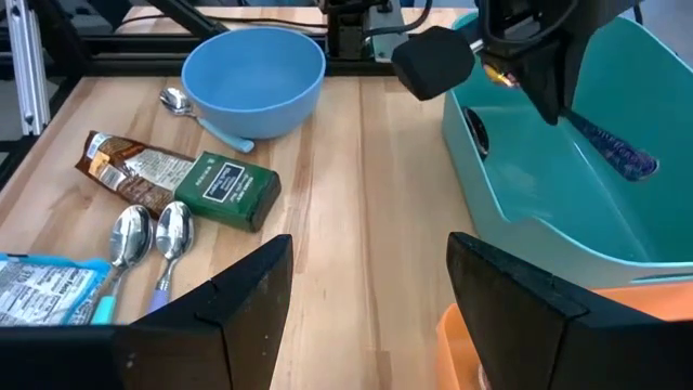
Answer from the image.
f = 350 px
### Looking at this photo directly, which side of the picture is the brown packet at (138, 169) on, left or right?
left

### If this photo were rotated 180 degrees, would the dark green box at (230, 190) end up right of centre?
yes

